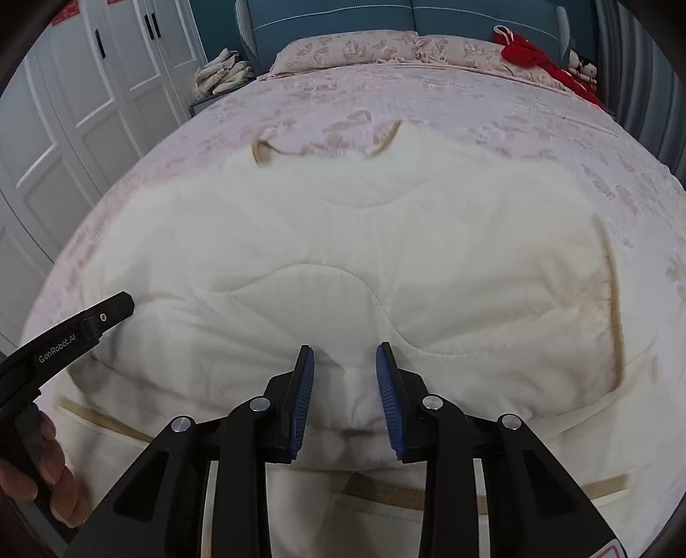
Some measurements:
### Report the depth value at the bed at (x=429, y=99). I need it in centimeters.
About 41.9 centimeters from the camera.

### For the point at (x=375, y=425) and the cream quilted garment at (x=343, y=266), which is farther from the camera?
Probably the cream quilted garment at (x=343, y=266).

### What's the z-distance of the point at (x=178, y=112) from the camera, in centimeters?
115.7 centimeters or so.

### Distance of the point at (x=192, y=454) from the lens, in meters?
Estimated at 0.054 meters.

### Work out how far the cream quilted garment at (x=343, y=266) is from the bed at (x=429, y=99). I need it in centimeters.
roughly 48.5 centimeters

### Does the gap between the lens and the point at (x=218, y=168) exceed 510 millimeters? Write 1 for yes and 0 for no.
0

